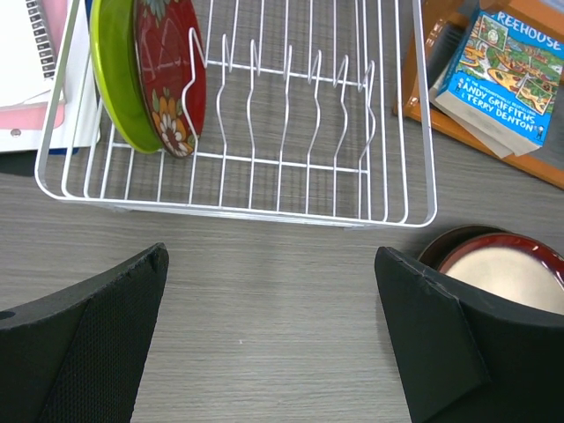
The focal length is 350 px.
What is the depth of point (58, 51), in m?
0.356
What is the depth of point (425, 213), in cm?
42.0
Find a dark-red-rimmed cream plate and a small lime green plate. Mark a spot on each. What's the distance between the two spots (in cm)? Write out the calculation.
Dark-red-rimmed cream plate: at (512, 266), depth ~ 39.3 cm
Small lime green plate: at (112, 44), depth ~ 24.1 cm
Difference across the image ~ 42.4 cm
Depth difference = 39.3 - 24.1 = 15.2 cm
Straight-line distance = sqrt(difference across the image**2 + depth difference**2) = sqrt(42.4**2 + 15.2**2) = 45.0 cm
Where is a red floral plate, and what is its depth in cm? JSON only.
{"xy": [163, 21], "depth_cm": 29.0}
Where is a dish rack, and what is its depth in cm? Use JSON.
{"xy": [302, 143], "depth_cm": 40.4}
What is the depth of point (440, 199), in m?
0.430
